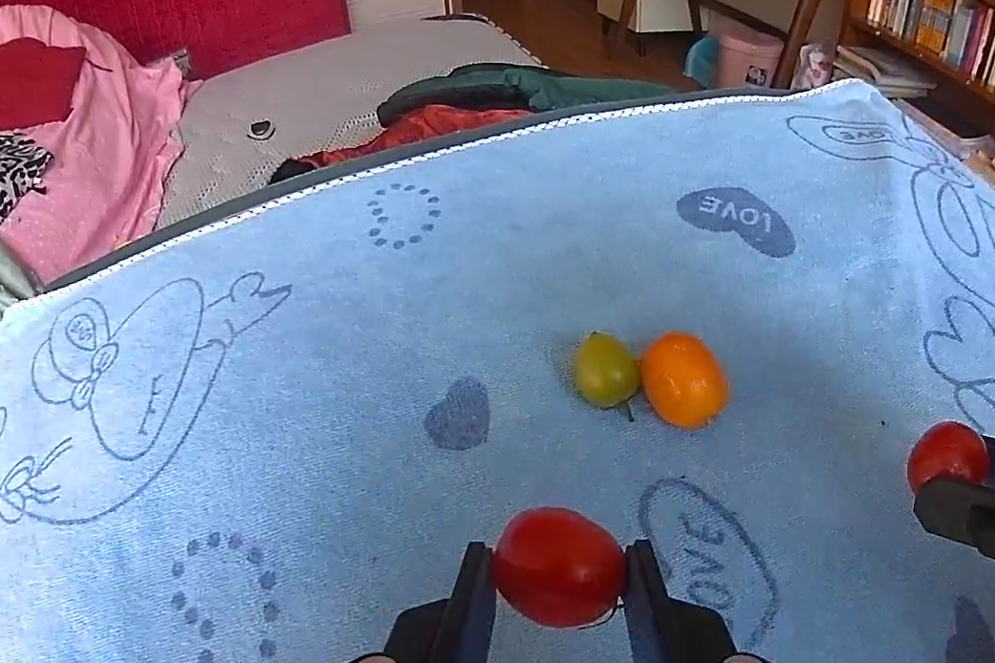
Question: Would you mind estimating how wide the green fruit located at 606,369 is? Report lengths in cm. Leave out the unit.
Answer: 3

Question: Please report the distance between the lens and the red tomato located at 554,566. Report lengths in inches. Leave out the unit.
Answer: 4

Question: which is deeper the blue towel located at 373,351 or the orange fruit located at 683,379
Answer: blue towel

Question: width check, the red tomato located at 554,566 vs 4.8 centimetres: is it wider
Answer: No.

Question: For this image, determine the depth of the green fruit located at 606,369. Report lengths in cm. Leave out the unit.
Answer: 25

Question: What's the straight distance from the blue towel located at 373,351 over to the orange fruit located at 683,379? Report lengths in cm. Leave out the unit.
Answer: 15

